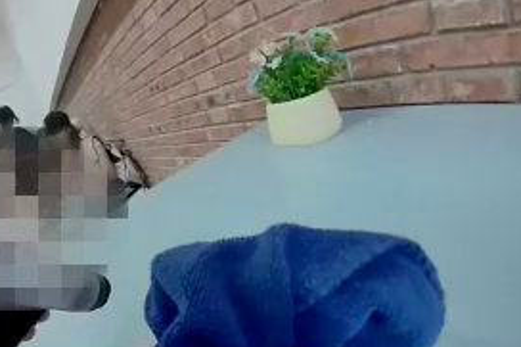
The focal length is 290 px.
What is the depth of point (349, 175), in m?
0.33
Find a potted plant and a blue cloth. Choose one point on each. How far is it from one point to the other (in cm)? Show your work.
Potted plant: pixel (297, 68), depth ≈ 42.4 cm
Blue cloth: pixel (234, 305), depth ≈ 9.2 cm
Difference in the image plane ≈ 27.8 cm
Depth difference = 42.4 − 9.2 = 33.2 cm
Straight-line distance = √(difference in the image plane² + depth difference²) = √(27.8² + 33.2²) = 43.3 cm
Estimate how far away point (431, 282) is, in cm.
9.6
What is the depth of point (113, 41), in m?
1.22
